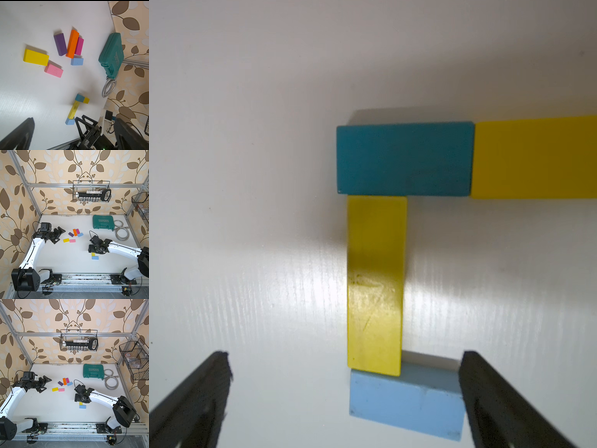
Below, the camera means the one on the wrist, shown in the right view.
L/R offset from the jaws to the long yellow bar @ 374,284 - Right by 0.017m.
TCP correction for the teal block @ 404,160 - Right by 0.028m, up by 0.059m.
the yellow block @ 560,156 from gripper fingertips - 0.118m.
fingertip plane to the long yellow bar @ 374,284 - 0.043m.
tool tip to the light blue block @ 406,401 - 0.069m.
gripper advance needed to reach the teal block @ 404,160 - 0.055m.
